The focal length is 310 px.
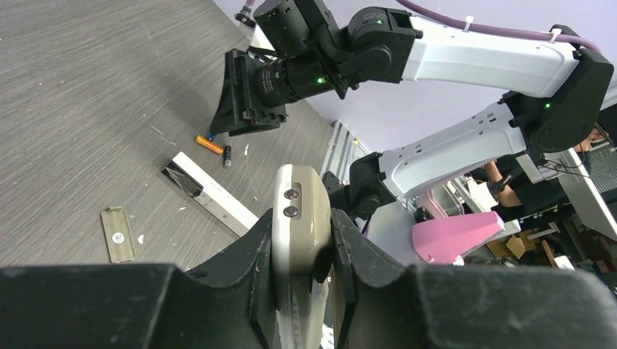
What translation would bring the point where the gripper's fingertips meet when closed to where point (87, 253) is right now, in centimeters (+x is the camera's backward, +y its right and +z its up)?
(-15.2, -21.0, -5.7)

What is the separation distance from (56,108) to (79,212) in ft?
0.405

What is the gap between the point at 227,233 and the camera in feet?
1.396

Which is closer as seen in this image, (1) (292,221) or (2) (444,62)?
(1) (292,221)

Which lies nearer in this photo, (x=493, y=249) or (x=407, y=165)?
(x=407, y=165)

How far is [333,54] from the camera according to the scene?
0.339 m

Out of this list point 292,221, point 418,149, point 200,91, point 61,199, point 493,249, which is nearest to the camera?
point 292,221

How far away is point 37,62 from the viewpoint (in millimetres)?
349

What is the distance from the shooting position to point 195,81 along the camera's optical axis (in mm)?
516

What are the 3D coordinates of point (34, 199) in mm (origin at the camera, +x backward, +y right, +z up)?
(-290, -256, -23)

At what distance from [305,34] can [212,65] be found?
11.53 inches

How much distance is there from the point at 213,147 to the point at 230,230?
0.127 m

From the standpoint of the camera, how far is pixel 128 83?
421 millimetres

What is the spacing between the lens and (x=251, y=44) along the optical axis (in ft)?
1.388

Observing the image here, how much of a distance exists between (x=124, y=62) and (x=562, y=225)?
4770mm

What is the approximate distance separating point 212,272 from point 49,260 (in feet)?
0.974

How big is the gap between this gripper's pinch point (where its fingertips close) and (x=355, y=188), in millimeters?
373

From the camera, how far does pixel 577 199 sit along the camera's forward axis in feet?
2.920

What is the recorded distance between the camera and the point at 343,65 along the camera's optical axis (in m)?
0.337

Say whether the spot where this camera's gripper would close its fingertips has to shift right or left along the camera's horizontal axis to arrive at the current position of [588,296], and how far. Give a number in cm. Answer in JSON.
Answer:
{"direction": "right", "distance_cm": 3.2}

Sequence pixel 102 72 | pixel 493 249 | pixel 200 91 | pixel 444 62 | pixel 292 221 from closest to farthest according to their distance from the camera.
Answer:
1. pixel 292 221
2. pixel 444 62
3. pixel 102 72
4. pixel 200 91
5. pixel 493 249

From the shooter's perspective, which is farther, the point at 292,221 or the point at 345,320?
the point at 292,221

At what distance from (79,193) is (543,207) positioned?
1709mm

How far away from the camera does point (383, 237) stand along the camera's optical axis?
0.717 m

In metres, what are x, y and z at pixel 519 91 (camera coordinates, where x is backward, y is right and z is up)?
(-0.366, 0.248, 0.098)

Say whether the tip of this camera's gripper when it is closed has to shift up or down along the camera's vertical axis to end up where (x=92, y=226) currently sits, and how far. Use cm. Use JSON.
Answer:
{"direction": "down", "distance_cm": 3.3}

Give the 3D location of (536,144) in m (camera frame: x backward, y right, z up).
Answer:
(-0.395, 0.290, 0.039)
